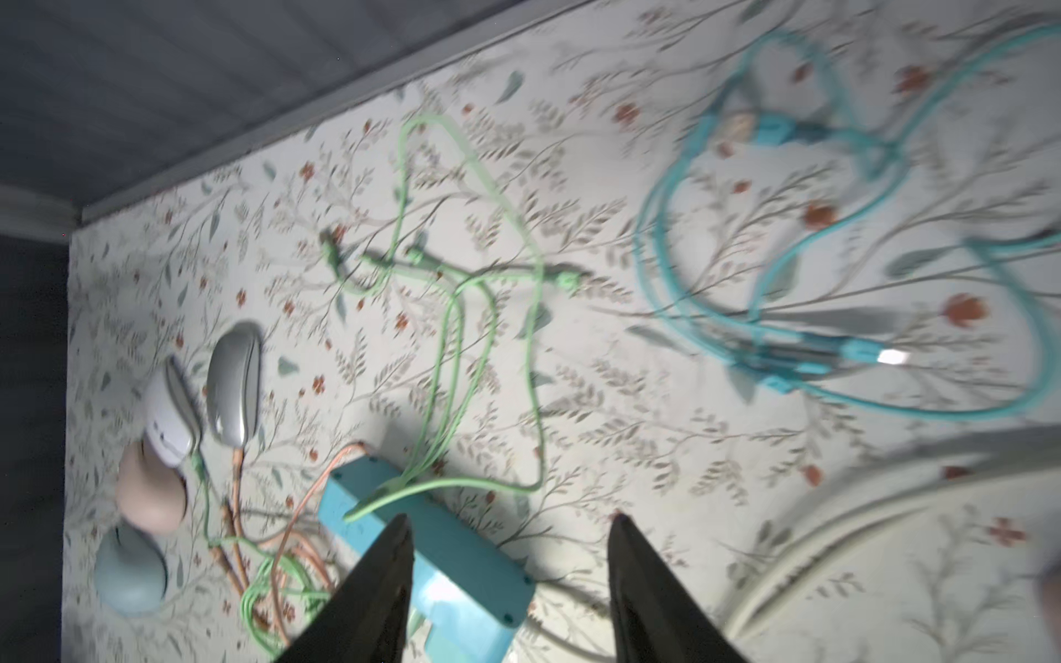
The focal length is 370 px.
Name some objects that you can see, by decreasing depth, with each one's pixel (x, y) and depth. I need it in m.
1. gray computer mouse: [130, 575], 0.406 m
2. beige computer mouse: [150, 494], 0.398 m
3. white computer mouse: [173, 429], 0.396 m
4. gray computer mouse: [232, 395], 0.357 m
5. green cable: [315, 599], 0.325 m
6. green cable: [452, 282], 0.294 m
7. blue box: [475, 599], 0.221 m
8. teal ethernet cable: [748, 346], 0.215 m
9. white cable: [752, 609], 0.208 m

